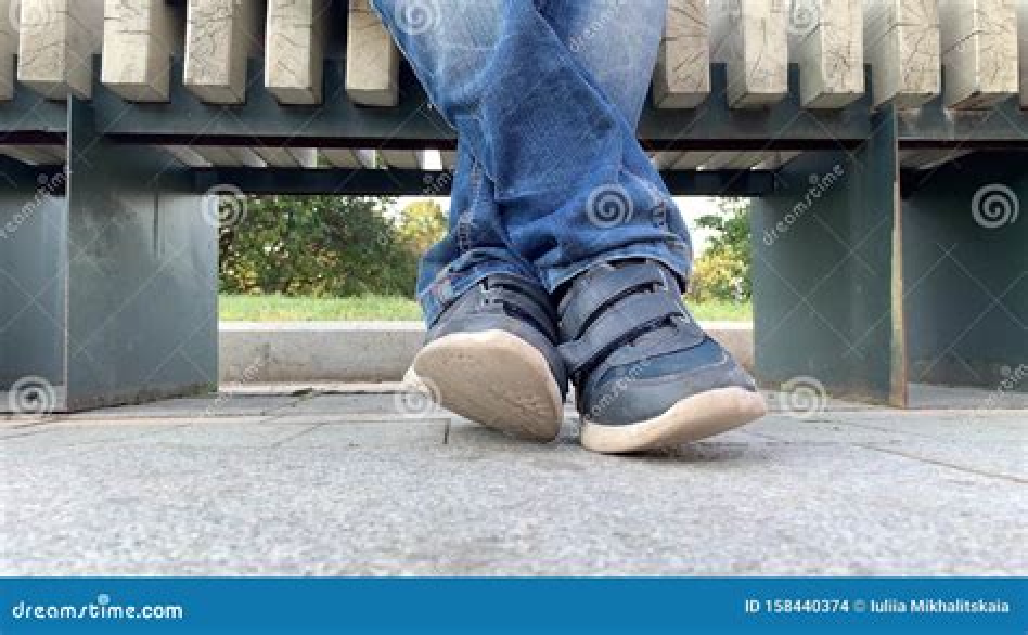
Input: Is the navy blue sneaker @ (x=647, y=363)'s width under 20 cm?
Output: Yep.
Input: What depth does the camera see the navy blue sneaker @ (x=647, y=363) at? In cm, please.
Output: It's 74 cm away.
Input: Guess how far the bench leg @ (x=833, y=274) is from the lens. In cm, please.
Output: Roughly 115 cm from the viewpoint.
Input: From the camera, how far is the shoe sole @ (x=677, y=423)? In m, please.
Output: Around 0.72 m.
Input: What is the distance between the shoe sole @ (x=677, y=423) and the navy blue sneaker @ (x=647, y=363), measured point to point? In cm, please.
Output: I'd say 5 cm.
